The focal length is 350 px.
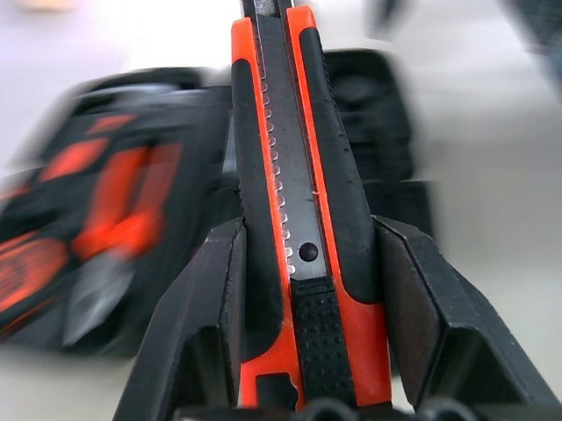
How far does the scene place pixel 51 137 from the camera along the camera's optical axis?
0.225 meters

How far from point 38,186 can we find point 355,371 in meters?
0.203

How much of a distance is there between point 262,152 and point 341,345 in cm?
5.4

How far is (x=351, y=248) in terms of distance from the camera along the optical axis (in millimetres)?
84

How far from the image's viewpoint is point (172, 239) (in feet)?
0.576

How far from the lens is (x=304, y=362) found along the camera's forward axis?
76mm

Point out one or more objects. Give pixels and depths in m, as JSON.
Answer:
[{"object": "knife", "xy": [293, 202], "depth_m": 0.091}]

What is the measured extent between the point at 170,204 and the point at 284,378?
129mm

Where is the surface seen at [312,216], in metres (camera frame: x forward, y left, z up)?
(0.089, -0.008, -0.001)

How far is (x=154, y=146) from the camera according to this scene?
20.7 centimetres

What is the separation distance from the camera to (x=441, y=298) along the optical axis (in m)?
0.060

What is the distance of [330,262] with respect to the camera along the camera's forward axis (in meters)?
0.084

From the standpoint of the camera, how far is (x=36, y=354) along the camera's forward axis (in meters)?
0.153

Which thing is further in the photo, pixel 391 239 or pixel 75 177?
pixel 75 177

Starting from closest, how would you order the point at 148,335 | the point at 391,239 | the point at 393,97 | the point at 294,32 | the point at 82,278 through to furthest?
1. the point at 148,335
2. the point at 391,239
3. the point at 294,32
4. the point at 82,278
5. the point at 393,97

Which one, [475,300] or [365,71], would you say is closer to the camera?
[475,300]

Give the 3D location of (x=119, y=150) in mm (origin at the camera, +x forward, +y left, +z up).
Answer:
(206, 95, 37)

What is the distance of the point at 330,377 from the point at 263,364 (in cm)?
1.5
